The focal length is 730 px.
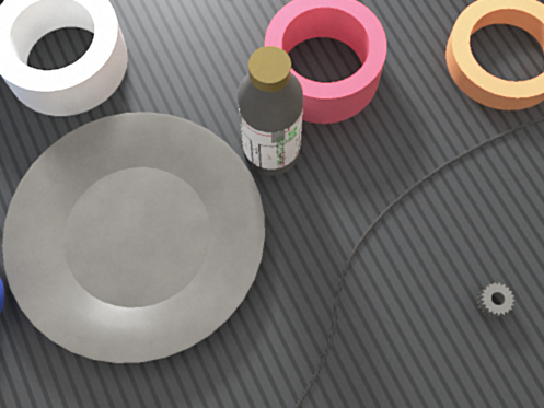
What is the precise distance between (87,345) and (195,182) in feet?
0.54

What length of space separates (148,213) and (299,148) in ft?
0.47

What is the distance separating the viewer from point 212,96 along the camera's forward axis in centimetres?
67.2

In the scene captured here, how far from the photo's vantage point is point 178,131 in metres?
0.64

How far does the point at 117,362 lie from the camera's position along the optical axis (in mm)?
573

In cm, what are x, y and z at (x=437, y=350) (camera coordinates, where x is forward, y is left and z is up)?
(59.3, -13.3, -11.8)

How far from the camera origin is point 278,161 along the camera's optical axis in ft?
2.02

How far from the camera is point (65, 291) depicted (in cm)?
60.3

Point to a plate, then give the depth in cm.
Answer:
[134, 237], 62.3 cm

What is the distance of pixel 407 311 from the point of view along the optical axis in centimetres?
60.4

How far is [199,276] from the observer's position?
61.0 centimetres

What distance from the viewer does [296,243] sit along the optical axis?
2.048 feet

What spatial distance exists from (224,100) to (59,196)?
0.559 feet

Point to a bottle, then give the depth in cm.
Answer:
[270,112], 54.0 cm

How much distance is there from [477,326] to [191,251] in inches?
9.59

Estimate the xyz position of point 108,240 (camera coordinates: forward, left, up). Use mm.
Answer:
(623, 139, -31)
